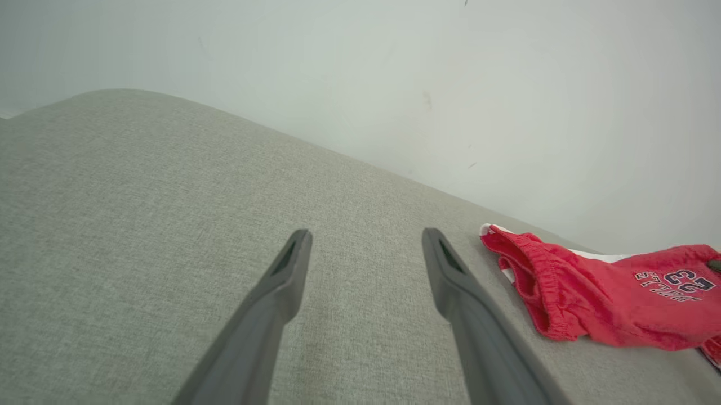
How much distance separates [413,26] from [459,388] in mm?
531

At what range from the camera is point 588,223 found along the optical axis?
27.89 inches

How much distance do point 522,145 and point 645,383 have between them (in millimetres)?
471

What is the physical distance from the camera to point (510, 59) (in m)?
0.498

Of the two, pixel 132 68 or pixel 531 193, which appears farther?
pixel 531 193

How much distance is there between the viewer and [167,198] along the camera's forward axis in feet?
0.684

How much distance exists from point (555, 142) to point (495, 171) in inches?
5.24

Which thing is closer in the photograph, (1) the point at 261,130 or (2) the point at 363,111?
(1) the point at 261,130

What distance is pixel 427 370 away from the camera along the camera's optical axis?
17.7 cm

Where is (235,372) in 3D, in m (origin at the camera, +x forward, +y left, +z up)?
(0.056, 0.026, -0.034)

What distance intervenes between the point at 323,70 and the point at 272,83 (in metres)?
0.104

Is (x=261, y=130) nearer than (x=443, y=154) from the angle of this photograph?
Yes

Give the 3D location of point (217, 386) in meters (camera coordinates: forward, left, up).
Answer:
(0.053, 0.028, -0.034)

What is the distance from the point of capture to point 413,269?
0.793 ft

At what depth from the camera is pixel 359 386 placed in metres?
0.155

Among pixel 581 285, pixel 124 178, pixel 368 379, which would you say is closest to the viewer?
pixel 368 379

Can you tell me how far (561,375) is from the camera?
0.215 metres

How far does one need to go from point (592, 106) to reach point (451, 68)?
308 millimetres

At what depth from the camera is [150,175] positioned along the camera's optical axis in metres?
0.221

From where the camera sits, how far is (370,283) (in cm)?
21.3

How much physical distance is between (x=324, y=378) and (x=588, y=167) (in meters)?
0.743

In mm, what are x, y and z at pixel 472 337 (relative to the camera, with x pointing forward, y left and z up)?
(67, -28, -31)

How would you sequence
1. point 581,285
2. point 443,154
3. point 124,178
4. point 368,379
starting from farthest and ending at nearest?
point 443,154
point 581,285
point 124,178
point 368,379
